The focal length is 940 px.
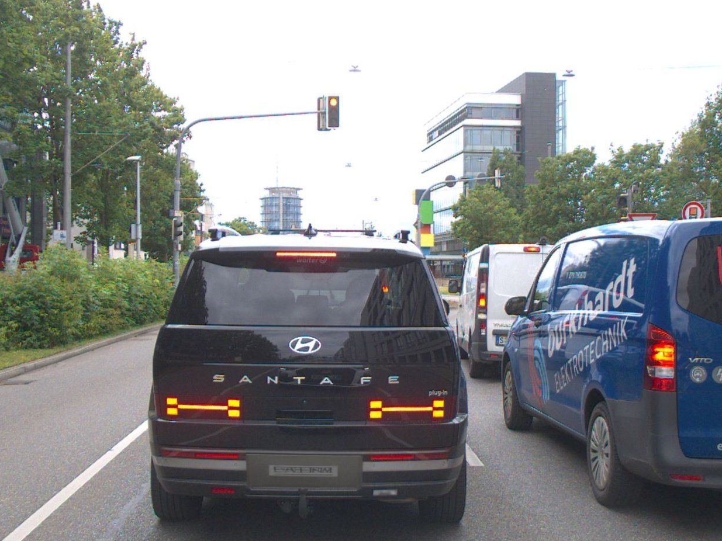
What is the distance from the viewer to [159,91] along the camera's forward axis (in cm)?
5738

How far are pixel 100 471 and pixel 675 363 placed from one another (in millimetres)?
4295

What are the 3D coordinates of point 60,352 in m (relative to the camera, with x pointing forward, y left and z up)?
(17.33, 5.55, -1.45)

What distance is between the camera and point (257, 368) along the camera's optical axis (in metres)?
4.79

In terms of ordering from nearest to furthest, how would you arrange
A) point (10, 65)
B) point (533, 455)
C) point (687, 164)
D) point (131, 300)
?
point (533, 455) → point (131, 300) → point (10, 65) → point (687, 164)

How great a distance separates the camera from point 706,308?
5.57 metres

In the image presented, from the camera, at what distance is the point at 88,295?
64.5 feet

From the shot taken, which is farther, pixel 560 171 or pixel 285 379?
pixel 560 171

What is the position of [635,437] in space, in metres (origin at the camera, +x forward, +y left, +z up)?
(6.00, -1.74, -1.01)

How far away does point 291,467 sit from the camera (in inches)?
188

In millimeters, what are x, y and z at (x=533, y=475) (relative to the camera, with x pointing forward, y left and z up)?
(7226, -1312, -1495)

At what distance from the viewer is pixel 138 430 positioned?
30.2 ft

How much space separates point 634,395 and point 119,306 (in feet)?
56.7

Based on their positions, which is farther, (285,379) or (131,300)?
(131,300)

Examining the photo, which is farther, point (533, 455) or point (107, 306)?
point (107, 306)

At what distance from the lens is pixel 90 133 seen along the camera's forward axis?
41490mm

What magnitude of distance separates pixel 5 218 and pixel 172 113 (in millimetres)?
13495

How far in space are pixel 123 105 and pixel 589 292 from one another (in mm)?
44430

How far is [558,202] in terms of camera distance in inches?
2667

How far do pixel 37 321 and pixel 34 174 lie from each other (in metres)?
27.6

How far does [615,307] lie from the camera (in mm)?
6501

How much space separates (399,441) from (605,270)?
2.69 meters

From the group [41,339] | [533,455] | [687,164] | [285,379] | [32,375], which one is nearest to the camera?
[285,379]
